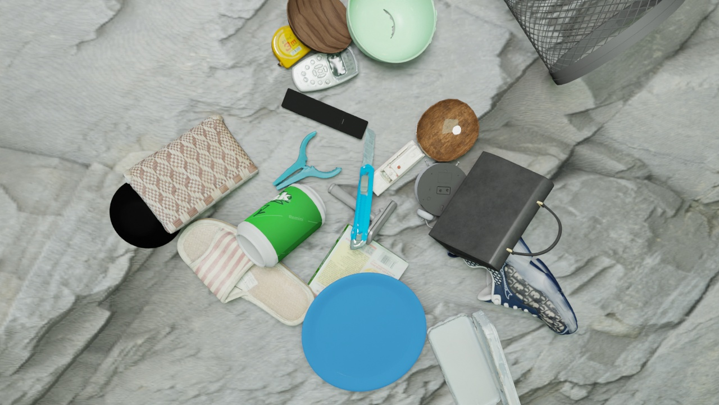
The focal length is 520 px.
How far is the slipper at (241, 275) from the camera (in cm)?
88.9
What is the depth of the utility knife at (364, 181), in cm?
88.1
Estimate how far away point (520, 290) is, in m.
0.896
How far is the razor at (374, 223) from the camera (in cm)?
90.5
